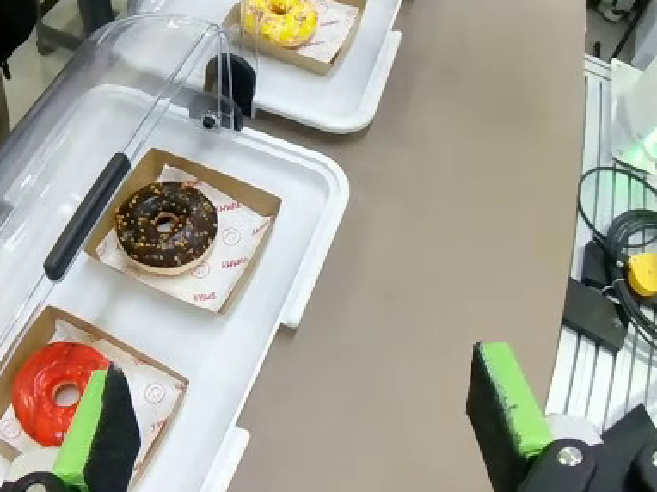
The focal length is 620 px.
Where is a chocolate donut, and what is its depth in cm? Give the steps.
Location: (167, 224)
Opposite edges: (116, 228), (217, 228)
Size in pixels = 217 - 116 = 101 px
True size: about 9.3 cm
Depth = focal length * true size / size in pixels = 620 * 9.3 / 101 = 57.1 cm
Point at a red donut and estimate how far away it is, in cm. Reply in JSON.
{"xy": [61, 365], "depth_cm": 48.3}
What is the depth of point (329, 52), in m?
0.725
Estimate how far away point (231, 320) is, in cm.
54.0
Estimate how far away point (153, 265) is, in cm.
54.3
